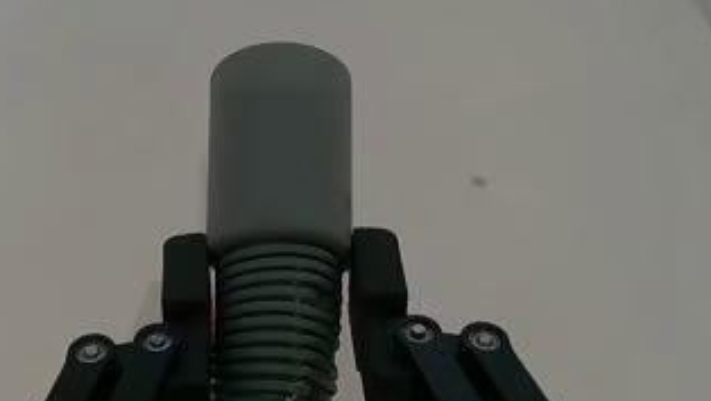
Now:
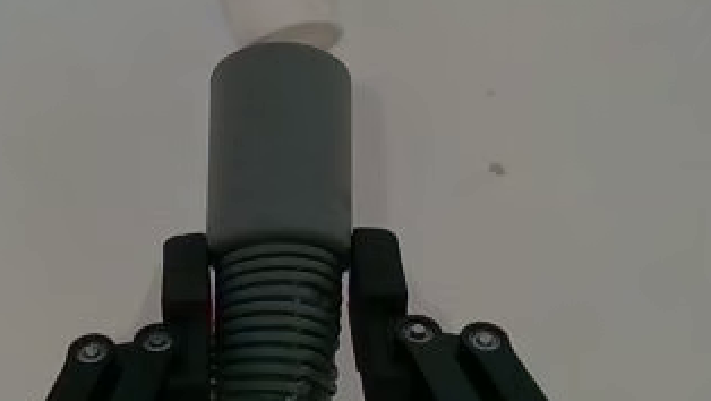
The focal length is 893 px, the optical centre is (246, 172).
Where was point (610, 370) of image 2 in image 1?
[555, 347]
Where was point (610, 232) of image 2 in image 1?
[547, 222]
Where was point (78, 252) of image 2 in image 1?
[56, 260]
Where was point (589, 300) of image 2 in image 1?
[532, 284]
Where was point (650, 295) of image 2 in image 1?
[587, 278]
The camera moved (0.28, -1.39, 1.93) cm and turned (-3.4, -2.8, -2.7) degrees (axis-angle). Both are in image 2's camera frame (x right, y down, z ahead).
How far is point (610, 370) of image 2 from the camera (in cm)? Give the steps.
In image 1: (555, 347)
Lens distortion: small
Without the rotation = (555, 347) rotated by (3.4, 2.8, 2.7) degrees = (594, 311)
Shift in y = 311 - 370 = -59 px
Pixels from centre = 311 - 172 = 139 px
Depth = (focal length × move down - pixels from centre × move ahead) / shift = (893 × (-1.39) - 139 × 1.93) / (-59) = (-1241.27 - 268.27) / (-59) = -1509.54 / (-59) = 25.6 cm
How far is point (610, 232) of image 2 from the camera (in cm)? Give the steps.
In image 1: (547, 222)
Lens distortion: small
Without the rotation = (547, 222) rotated by (3.4, 2.8, 2.7) degrees = (594, 185)
Shift in y = 185 - 232 = -47 px
Pixels from centre = 185 - 172 = 13 px
Depth = (focal length × move down - pixels from centre × move ahead) / shift = (893 × (-1.39) - 13 × 1.93) / (-47) = (-1241.27 - 25.09) / (-47) = -1266.36 / (-47) = 26.9 cm
